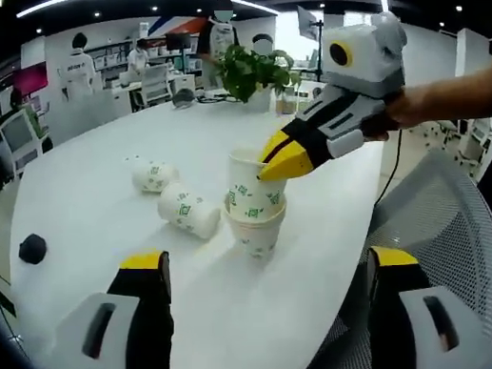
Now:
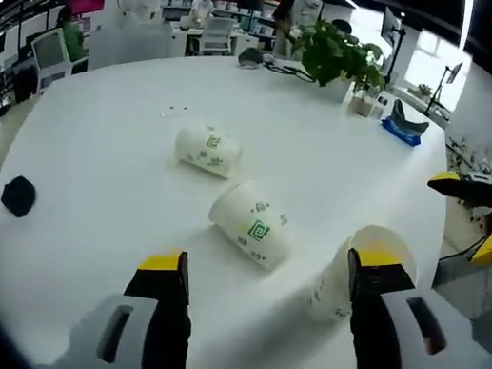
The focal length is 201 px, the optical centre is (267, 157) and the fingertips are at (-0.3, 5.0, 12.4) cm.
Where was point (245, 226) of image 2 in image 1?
[176, 211]
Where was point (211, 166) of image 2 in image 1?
[159, 187]
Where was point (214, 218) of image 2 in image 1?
[163, 216]
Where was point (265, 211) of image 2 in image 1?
[186, 197]
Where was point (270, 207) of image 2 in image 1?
[190, 194]
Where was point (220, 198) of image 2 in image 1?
[160, 198]
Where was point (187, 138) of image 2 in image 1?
[139, 174]
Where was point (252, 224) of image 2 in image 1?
[180, 208]
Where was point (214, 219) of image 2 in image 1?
[164, 217]
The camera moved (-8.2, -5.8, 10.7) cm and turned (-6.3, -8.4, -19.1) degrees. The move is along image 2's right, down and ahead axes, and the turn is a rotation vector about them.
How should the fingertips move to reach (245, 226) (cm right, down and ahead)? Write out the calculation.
In image 1: (176, 211)
Lens distortion: large, but it mostly cancels out here
Without the rotation = (176, 211) rotated by (6.3, 8.4, 19.1) degrees = (202, 160)
Disparity in y = 160 - 226 = -66 px
Pixels from centre = 160 - 157 = 3 px
Depth = (focal length * move down - pixels from centre * move ahead) / disparity = (201 * (-5.8) - 3 * 10.7) / (-66) = (-1165.8 - 32.1) / (-66) = -1197.9 / (-66) = 18.2 cm
Right of the camera ≈ -2.1 cm
Down from the camera ≈ 6.5 cm
From the fingertips = (right, down, depth) - fingertips = (-2.1, 6.5, 18.2) - (-0.3, 5.0, 12.4) = (-1.8, 1.5, 5.8) cm
If I closed now, would that point be between the fingertips? no
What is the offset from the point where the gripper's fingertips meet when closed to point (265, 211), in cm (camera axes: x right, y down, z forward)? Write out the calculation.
In image 1: (186, 197)
Lens distortion: small
Without the rotation = (186, 197) rotated by (6.3, 8.4, 19.1) degrees = (214, 151)
Disparity in y = 151 - 211 = -60 px
Pixels from centre = 151 - 157 = -6 px
Depth = (focal length * move down - pixels from centre * move ahead) / disparity = (201 * (-5.8) - (-6) * 10.7) / (-60) = (-1165.8 - (-64.2)) / (-60) = -1101.6 / (-60) = 18.4 cm
Right of the camera = (x - centre x) * depth / focal length = (265 - 267) * 18.4 / 201 = -0.2 cm
Down from the camera = (y - centre y) * depth / focal length = (211 - 157) * 18.4 / 201 = 4.9 cm
From the fingertips = (right, down, depth) - fingertips = (-0.2, 4.9, 18.4) - (-0.3, 5.0, 12.4) = (0.1, -0.1, 6.0) cm
If I closed now, would that point be between the fingertips? no
